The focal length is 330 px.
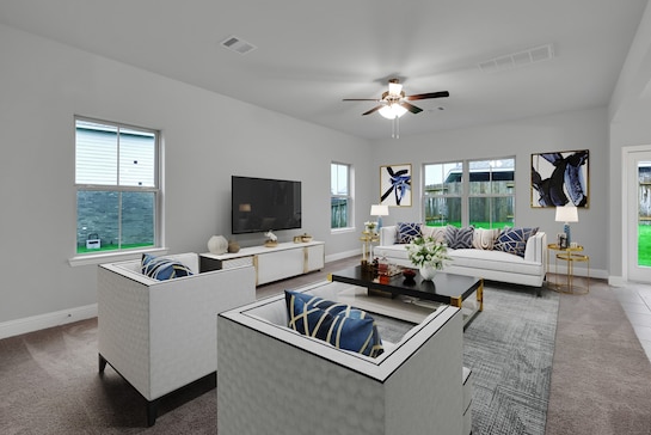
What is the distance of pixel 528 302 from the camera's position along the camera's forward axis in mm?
4043

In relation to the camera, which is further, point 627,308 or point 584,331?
point 627,308

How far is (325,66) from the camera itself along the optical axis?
3606mm

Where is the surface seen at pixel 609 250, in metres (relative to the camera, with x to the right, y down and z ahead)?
(4.16, 0.47, 4.98)

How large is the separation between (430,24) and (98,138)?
3560 mm

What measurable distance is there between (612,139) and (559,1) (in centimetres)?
341

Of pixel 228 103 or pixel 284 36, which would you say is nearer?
pixel 284 36

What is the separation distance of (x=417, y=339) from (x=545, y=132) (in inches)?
242

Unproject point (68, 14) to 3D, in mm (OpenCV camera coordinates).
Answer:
(-2151, -1696, 2595)

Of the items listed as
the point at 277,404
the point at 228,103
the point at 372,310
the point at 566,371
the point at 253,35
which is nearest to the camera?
the point at 277,404

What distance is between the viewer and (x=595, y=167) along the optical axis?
5.44 metres

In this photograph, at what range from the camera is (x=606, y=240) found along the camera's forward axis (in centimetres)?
536

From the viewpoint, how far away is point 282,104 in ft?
16.4

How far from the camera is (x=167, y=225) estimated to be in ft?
13.1

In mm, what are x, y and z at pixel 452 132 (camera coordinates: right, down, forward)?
(2593, -1773, 6762)

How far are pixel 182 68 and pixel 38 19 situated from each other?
129 cm

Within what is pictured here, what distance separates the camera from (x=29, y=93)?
2.90m

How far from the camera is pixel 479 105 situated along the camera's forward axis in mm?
5113

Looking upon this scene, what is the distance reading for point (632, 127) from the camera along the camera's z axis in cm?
469

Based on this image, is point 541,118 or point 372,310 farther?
point 541,118

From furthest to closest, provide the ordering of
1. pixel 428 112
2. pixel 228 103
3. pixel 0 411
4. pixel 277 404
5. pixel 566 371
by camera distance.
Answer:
1. pixel 428 112
2. pixel 228 103
3. pixel 566 371
4. pixel 0 411
5. pixel 277 404

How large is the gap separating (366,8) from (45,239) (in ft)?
11.7

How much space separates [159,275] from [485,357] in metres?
2.46
